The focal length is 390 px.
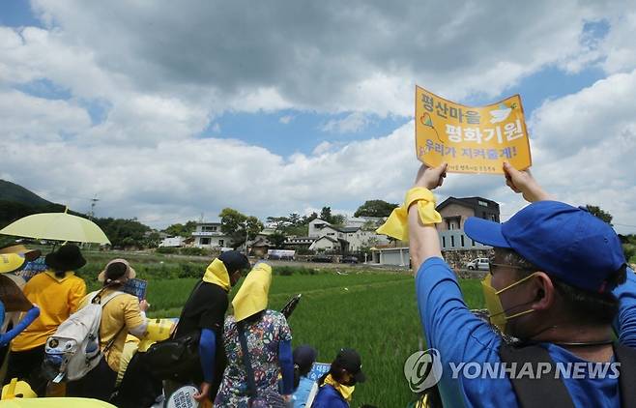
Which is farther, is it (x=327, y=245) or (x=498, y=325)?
(x=327, y=245)

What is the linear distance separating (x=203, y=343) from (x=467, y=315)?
7.88ft

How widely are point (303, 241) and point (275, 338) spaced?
60.3 m

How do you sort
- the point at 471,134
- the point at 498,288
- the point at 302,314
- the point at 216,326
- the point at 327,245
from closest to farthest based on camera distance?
1. the point at 498,288
2. the point at 471,134
3. the point at 216,326
4. the point at 302,314
5. the point at 327,245

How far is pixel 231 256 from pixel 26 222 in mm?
3226

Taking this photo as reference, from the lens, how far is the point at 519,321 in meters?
1.03

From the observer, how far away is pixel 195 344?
2893 mm

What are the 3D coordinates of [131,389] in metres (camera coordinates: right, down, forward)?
(-1.48, 1.47, 3.07)

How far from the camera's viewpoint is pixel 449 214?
38.4 meters

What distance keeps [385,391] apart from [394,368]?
2.72 feet

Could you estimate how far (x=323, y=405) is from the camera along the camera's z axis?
9.65 feet

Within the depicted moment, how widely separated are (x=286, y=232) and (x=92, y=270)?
5628 centimetres

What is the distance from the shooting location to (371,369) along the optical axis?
16.4 feet

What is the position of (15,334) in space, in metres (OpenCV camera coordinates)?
(-2.26, 0.97, 2.88)

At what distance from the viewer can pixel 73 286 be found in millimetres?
3645

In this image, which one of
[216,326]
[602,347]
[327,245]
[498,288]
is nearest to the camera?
[602,347]

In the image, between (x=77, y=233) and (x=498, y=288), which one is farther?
(x=77, y=233)

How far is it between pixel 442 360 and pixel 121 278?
3114 mm

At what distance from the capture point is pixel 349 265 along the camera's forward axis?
4038 centimetres

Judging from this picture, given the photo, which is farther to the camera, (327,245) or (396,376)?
(327,245)

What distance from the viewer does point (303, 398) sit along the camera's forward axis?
10.9 feet

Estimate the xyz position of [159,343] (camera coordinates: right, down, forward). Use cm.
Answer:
(-122, 107, 297)

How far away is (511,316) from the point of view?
105cm
